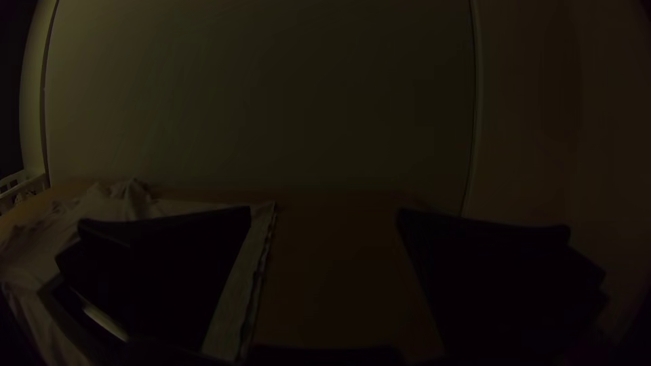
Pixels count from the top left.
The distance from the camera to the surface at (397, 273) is 27.1 centimetres.
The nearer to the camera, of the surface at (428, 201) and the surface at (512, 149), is the surface at (512, 149).
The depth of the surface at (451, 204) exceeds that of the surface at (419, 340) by 50.6 centimetres.
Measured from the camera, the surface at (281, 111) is 56.0 centimetres away.
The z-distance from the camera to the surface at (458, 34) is 56.0 centimetres.
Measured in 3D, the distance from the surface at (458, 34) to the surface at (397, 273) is 67.9 centimetres.
